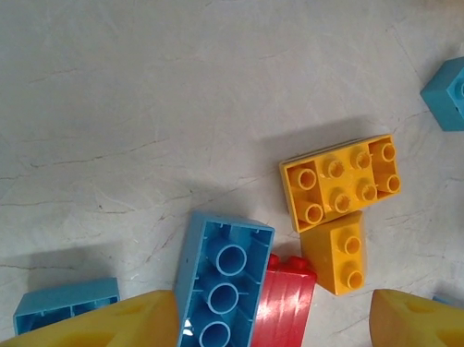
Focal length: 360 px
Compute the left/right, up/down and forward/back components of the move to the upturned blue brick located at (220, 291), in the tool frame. left 21 mm, then down 38 mm, then forward 46 mm
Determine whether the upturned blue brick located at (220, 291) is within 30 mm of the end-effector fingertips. no
